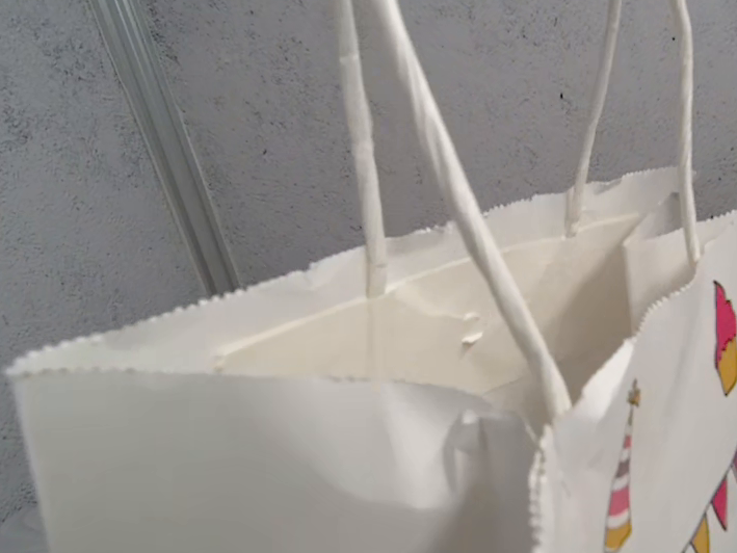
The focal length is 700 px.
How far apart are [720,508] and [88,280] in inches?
28.28

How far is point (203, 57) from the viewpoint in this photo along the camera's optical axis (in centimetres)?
79.5

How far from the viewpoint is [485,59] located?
2.172ft

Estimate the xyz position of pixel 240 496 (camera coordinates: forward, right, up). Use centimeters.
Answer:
(11.3, -1.8, -3.2)

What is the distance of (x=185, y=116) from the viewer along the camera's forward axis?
83.3cm

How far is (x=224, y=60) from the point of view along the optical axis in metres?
0.786

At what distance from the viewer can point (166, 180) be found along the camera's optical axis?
85.1 cm

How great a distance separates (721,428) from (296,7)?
0.658 m

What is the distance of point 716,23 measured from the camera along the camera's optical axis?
0.556m

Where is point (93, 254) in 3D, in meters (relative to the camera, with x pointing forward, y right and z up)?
(0.784, -0.261, 0.017)

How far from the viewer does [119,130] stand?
2.673 feet

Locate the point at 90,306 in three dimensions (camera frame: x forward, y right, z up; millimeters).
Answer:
(779, -262, -32)

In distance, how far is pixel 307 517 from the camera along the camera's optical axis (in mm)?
109

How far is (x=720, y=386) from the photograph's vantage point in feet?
0.480

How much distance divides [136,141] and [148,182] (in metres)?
0.041
